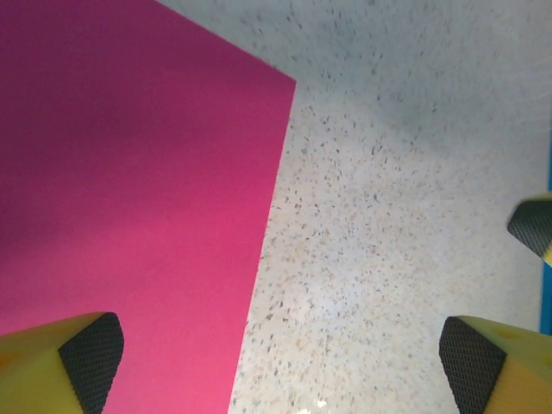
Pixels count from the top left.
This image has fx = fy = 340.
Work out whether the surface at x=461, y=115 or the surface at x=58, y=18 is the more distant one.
The surface at x=461, y=115.
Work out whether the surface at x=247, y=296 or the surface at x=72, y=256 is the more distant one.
The surface at x=247, y=296.
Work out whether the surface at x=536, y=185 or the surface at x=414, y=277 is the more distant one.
The surface at x=536, y=185.
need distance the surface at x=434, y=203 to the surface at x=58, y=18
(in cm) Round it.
28 cm.
